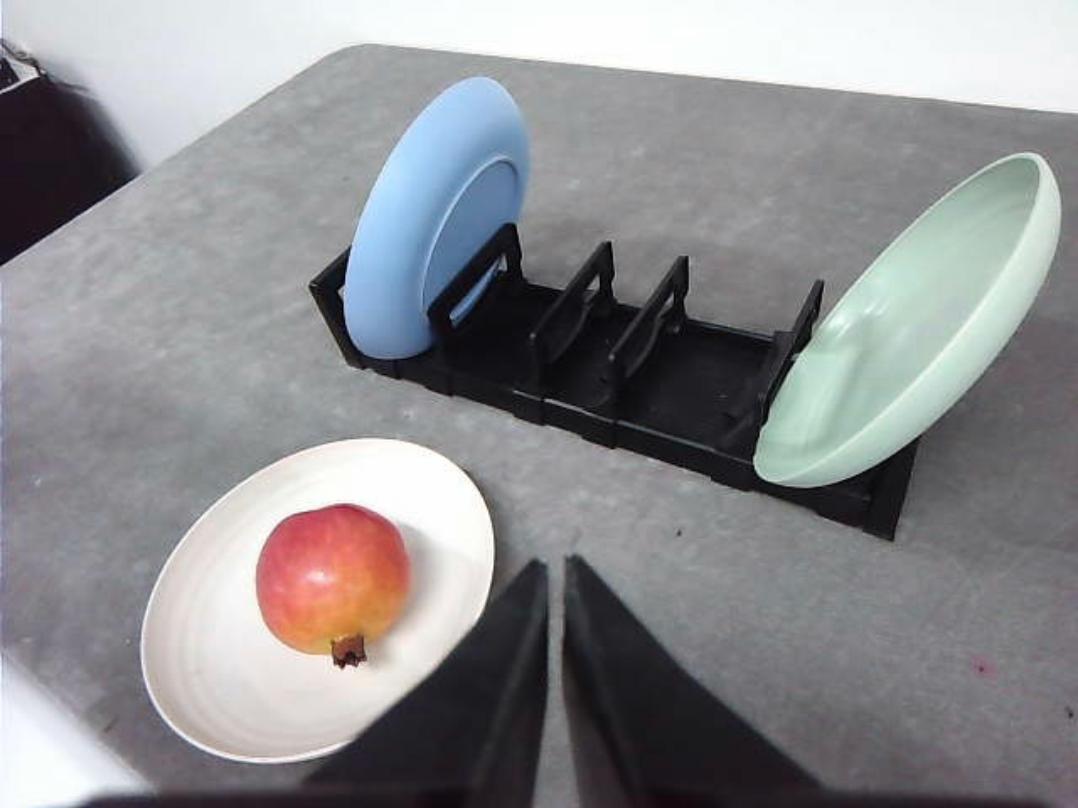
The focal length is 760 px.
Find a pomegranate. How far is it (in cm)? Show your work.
Pixel: (336, 579)
Edges: (262, 552), (403, 608)
Apparent size = √((403 − 262)² + (608 − 552)²) = 152 px
True size ≈ 7.9 cm
Distance = focal length × true size / apparent size = 760 × 7.9 / 152 = 39.5 cm
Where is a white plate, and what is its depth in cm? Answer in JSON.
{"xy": [209, 659], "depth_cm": 42.2}
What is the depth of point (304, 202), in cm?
78.3
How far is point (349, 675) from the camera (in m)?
0.409
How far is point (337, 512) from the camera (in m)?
0.410
